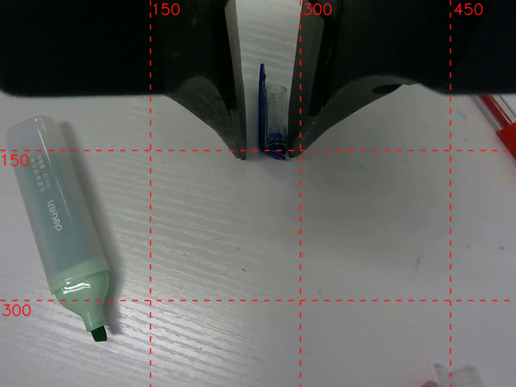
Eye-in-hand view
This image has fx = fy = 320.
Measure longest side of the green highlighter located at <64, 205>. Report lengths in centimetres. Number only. 10.4
